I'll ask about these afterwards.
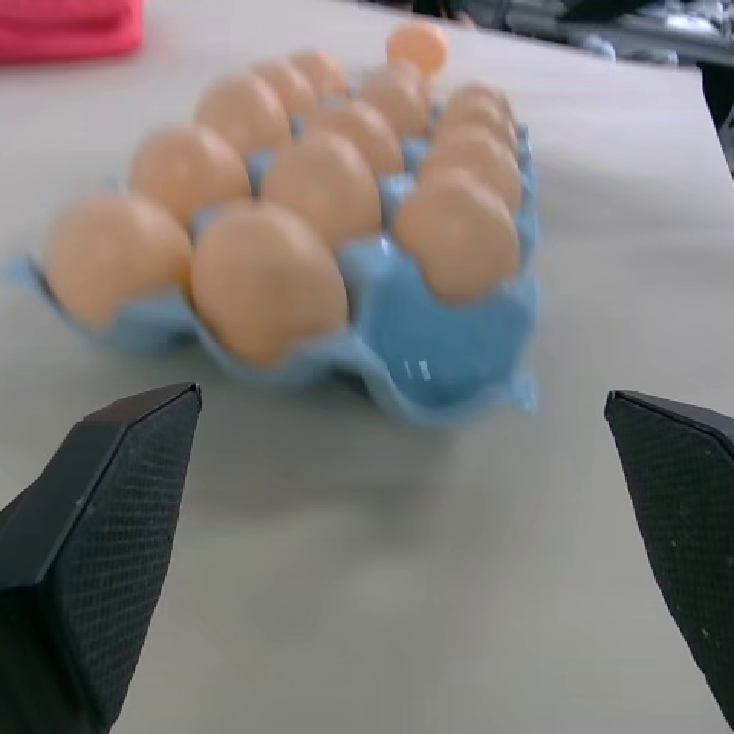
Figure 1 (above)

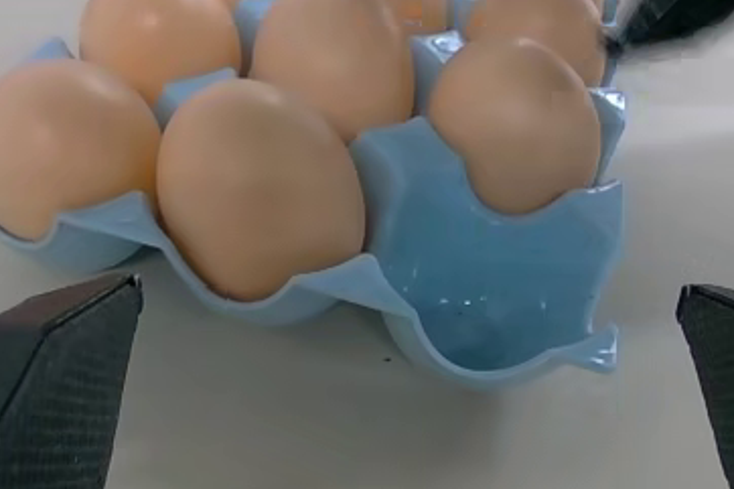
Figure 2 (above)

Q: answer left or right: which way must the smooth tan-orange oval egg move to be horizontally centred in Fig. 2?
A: left
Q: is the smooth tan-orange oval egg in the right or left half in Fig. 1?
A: left
